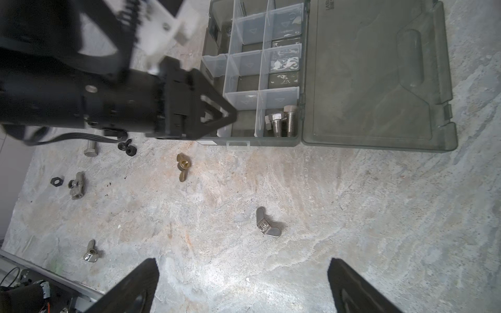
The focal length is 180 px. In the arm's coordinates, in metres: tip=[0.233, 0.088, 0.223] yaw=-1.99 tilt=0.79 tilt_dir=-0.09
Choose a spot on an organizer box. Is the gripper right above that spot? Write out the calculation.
Organizer box: pixel (271, 141)
Going straight down, the gripper lands at: (278, 235)
Offset right in the picture ~ -0.002 m
Offset up in the picture ~ 0.138 m
Picture right, in the arm's axes = (cos(yaw), sin(yaw)) = (cos(-1.99), sin(-1.99)) = (-0.407, -0.913)
Picture up, in the arm's axes = (-sin(yaw), cos(yaw)) = (0.913, -0.407)
Move = offset right * picture right + offset up * picture up = -0.002 * (-0.407, -0.913) + 0.138 * (0.913, -0.407) = (0.127, -0.054) m
New position = tip + move = (0.233, 0.088) + (0.127, -0.054) = (0.360, 0.034) m
Distance to move = sqrt(0.127**2 + (-0.054)**2) = 0.138 m
Lined up (within 0.02 m)? 0.138 >= 0.02, so no
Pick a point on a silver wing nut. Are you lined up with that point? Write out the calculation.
Silver wing nut: pixel (267, 226)
Going straight down, the gripper lands at: (278, 235)
Offset right in the picture ~ -0.018 m
Offset up in the picture ~ 0.013 m
Picture right, in the arm's axes = (cos(yaw), sin(yaw)) = (cos(-1.99), sin(-1.99)) = (-0.407, -0.913)
Picture up, in the arm's axes = (-sin(yaw), cos(yaw)) = (0.913, -0.407)
Move = offset right * picture right + offset up * picture up = -0.018 * (-0.407, -0.913) + 0.013 * (0.913, -0.407) = (0.019, 0.011) m
New position = tip + move = (0.233, 0.088) + (0.019, 0.011) = (0.252, 0.099) m
Distance to move = sqrt(0.019**2 + 0.011**2) = 0.022 m
Lined up (within 0.02 m)? 0.022 >= 0.02, so no
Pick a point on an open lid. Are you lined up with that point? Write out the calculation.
Open lid: pixel (379, 80)
Going straight down, the gripper lands at: (278, 235)
Offset right in the picture ~ 0.177 m
Offset up in the picture ~ 0.228 m
Picture right, in the arm's axes = (cos(yaw), sin(yaw)) = (cos(-1.99), sin(-1.99)) = (-0.407, -0.913)
Picture up, in the arm's axes = (-sin(yaw), cos(yaw)) = (0.913, -0.407)
Move = offset right * picture right + offset up * picture up = 0.177 * (-0.407, -0.913) + 0.228 * (0.913, -0.407) = (0.136, -0.254) m
New position = tip + move = (0.233, 0.088) + (0.136, -0.254) = (0.369, -0.166) m
Distance to move = sqrt(0.136**2 + (-0.254)**2) = 0.288 m
Lined up (within 0.02 m)? 0.288 >= 0.02, so no
